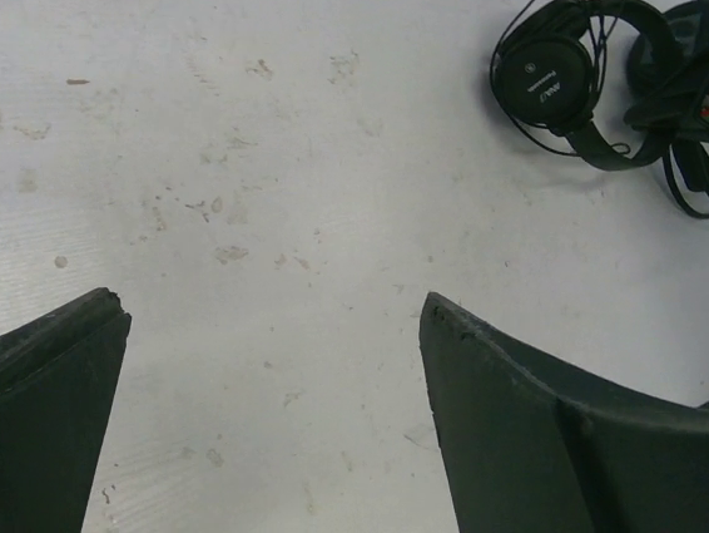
If I'm looking through this camera, how far away is the all-black over-ear headphones seen at (545, 74)? In millimeters, please. Number only.
=> 418
left or right of the gripper, the all-black over-ear headphones seen at (545, 74)?
=> right
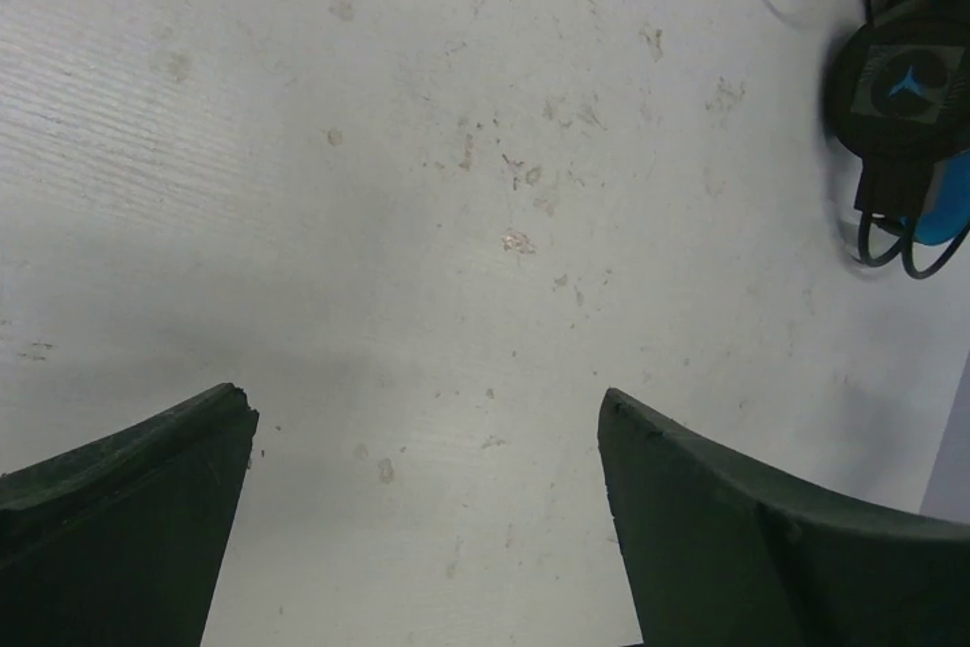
If I'm looking through this camera, how far away is the blue-banded headphones seen at (920, 74)? In millimeters, please. Number only.
=> 349
left or right of the gripper, the blue-banded headphones seen at (920, 74)?
=> right
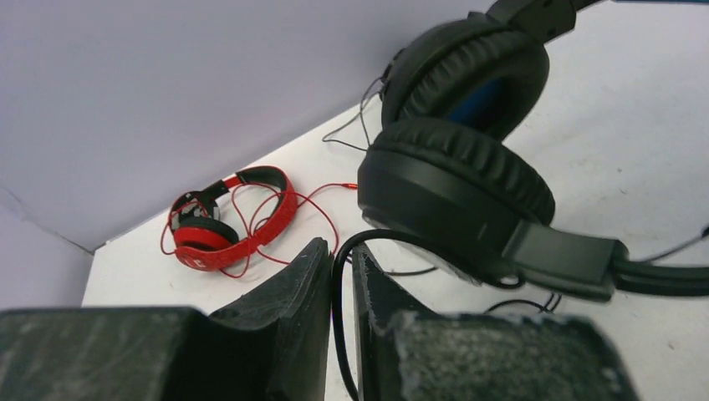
If I'm looking through this camera, how far away is the red headphones seen at (210, 248)? In millimeters, please. Number only.
=> 494
left or right of the gripper, the earcup seen at (431, 139)?
=> right
